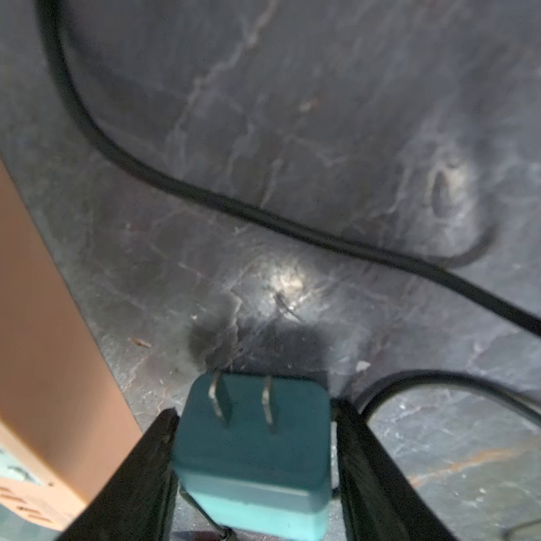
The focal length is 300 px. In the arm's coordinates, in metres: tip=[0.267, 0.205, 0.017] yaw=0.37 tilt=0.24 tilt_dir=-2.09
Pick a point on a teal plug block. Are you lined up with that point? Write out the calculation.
Teal plug block: pixel (252, 460)
Where the gripper would land: (257, 434)
Error right in the picture ≈ 0.001 m
Error up in the picture ≈ 0.014 m (measured parallel to the ground, though from here the point appears below the landing spot)
Picture right, in the arm's axes = (cos(yaw), sin(yaw)) = (cos(0.37), sin(0.37)) = (0.932, 0.362)
Picture up, in the arm's axes = (-sin(yaw), cos(yaw)) = (-0.362, 0.932)
Move = error right * picture right + error up * picture up = 0.001 * (0.932, 0.362) + 0.014 * (-0.362, 0.932) = (-0.004, 0.013) m
Goal = tip + move = (0.267, 0.205) + (-0.004, 0.013) = (0.263, 0.218) m
Length of the move = sqrt((-0.004)^2 + 0.013^2) = 0.014 m
Lined up (within 0.02 m)? 0.014 < 0.02, so yes
